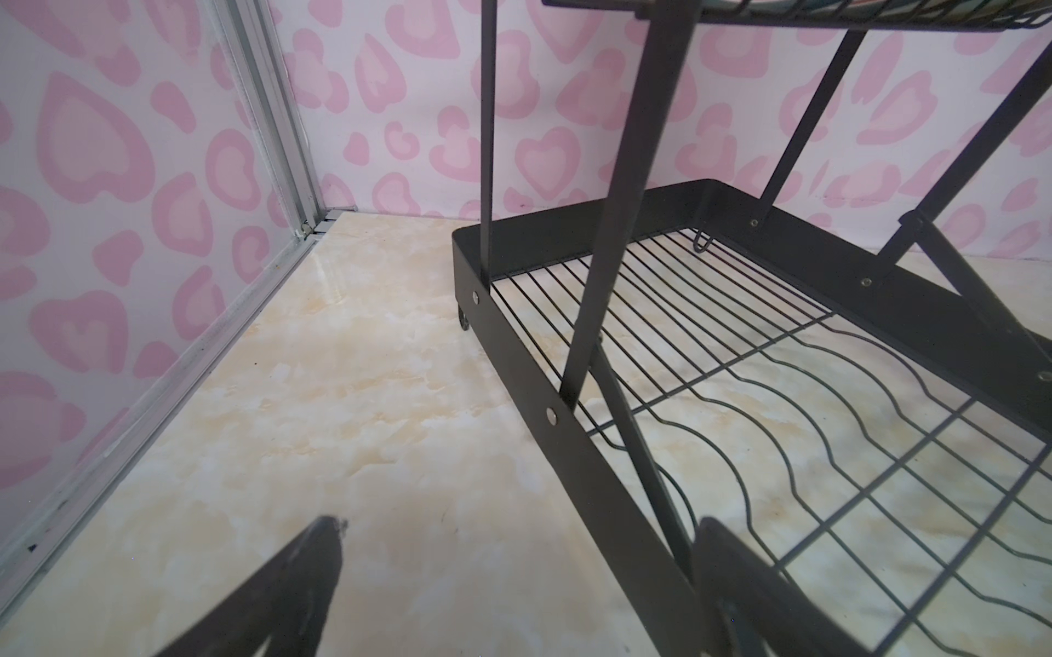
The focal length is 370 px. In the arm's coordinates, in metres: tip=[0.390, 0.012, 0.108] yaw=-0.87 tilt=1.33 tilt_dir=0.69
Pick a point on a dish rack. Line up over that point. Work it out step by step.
Dish rack: at (819, 400)
Spot straight below the gripper: (501, 636)
Error right in the picture ~ 0.219 m
Error up in the picture ~ 0.124 m
Picture right, in the arm's axes = (cos(yaw), sin(yaw)) = (cos(-0.87), sin(-0.87)) = (0.645, -0.764)
Picture up, in the arm's axes = (-sin(yaw), cos(yaw)) = (0.764, 0.645)
Move = error right * picture right + error up * picture up = 0.219 * (0.645, -0.764) + 0.124 * (0.764, 0.645) = (0.236, -0.087) m
New position = tip + move = (0.390, 0.012) + (0.236, -0.087) = (0.626, -0.075) m
Length of the move = sqrt(0.236**2 + (-0.087)**2) = 0.252 m
Lined up already (within 0.02 m)? 0.252 >= 0.02, so no
